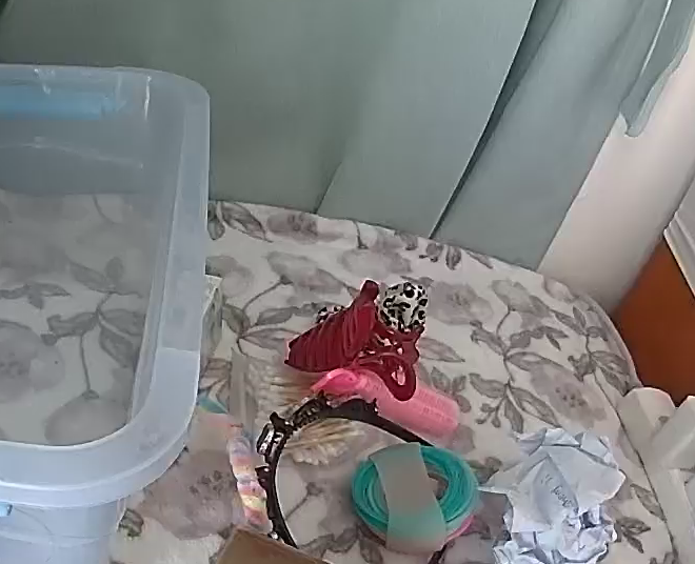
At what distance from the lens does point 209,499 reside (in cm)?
33.3

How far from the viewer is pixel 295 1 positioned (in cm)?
43.9

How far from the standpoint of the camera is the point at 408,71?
47.6cm

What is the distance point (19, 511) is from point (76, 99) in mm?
285

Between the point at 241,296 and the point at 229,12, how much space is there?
0.21 metres

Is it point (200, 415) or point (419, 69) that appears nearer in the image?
point (200, 415)

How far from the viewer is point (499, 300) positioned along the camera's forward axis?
588 millimetres

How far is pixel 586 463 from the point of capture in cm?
33.4

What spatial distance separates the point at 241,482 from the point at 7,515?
172 mm

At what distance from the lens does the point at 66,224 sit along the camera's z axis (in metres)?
0.45

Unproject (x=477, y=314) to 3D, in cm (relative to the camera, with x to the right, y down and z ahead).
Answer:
(11.4, 2.4, 55.8)

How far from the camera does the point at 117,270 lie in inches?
18.32

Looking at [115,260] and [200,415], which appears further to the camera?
[115,260]

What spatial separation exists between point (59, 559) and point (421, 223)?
45.7 centimetres

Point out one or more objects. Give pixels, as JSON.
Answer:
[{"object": "clear plastic bin", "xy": [169, 245]}, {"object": "teal ring", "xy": [413, 499]}, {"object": "black studded headband", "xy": [281, 514]}]

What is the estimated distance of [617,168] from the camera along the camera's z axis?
59.4 centimetres

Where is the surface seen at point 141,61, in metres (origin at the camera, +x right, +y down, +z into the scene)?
(-0.140, -0.169, 0.447)
